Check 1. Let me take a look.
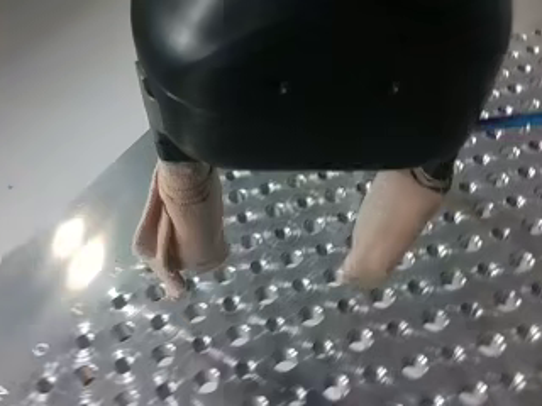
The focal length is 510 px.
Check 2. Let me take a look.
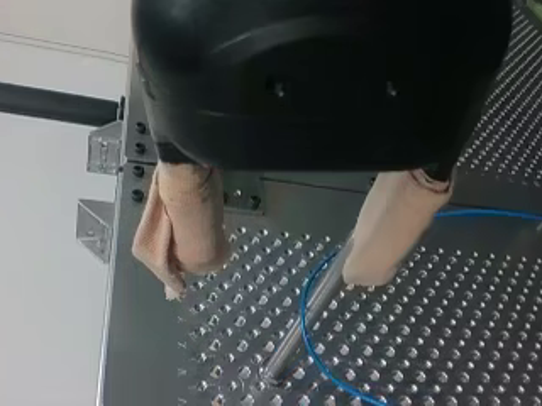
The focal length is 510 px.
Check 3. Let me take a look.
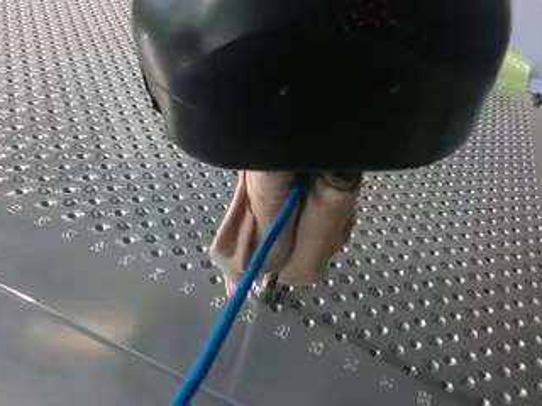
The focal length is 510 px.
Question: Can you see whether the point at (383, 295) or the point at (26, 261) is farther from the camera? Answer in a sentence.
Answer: Between the point at (26, 261) and the point at (383, 295), the one that lies farther from the camera is the point at (383, 295).

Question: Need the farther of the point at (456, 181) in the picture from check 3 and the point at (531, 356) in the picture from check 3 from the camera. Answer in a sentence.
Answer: Of the point at (456, 181) in the picture from check 3 and the point at (531, 356) in the picture from check 3, the one sitting further away is the point at (456, 181) in the picture from check 3.

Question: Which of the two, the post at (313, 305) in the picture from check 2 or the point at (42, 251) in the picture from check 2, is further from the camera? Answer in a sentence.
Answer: Of the post at (313, 305) in the picture from check 2 and the point at (42, 251) in the picture from check 2, the more remote from the camera is the point at (42, 251) in the picture from check 2.

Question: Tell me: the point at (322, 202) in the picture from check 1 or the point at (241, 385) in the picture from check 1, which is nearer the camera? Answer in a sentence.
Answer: In the depth comparison of the point at (322, 202) in the picture from check 1 and the point at (241, 385) in the picture from check 1, the closer one is the point at (241, 385) in the picture from check 1.

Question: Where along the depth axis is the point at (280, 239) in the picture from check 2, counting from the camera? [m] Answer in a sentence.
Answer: The distance between the lens and the point at (280, 239) in the picture from check 2 is 0.451 m.

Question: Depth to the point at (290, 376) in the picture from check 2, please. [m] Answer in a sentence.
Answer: The point at (290, 376) in the picture from check 2 is at a depth of 0.362 m.

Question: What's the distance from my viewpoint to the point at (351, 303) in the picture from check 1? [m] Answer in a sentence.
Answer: The point at (351, 303) in the picture from check 1 sits 0.197 m from the camera.

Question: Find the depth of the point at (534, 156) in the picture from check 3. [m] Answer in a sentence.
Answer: Looking through the camera, the point at (534, 156) in the picture from check 3 is about 0.576 m away.

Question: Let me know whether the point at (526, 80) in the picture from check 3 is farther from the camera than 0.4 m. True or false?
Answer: true

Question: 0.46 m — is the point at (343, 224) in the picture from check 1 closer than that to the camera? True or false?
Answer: true

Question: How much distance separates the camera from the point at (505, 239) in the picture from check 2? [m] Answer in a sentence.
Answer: The estimated depth of the point at (505, 239) in the picture from check 2 from the camera is 0.547 m.

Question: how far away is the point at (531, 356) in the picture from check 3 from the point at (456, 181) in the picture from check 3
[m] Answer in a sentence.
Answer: The real-world distance between the point at (456, 181) in the picture from check 3 and the point at (531, 356) in the picture from check 3 is approximately 0.209 m.

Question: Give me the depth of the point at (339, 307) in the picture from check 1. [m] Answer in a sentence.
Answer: The point at (339, 307) in the picture from check 1 has a depth from the camera of 0.196 m.

